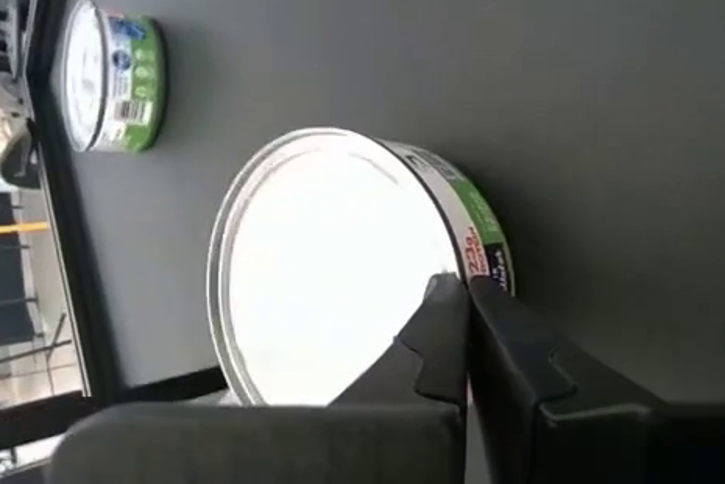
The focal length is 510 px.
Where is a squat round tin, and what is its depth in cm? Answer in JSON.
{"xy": [113, 52], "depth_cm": 26.8}
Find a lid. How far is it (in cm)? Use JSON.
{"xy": [334, 242], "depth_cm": 13.5}
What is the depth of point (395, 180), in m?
0.120
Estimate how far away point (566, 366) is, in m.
0.064
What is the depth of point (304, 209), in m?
0.141
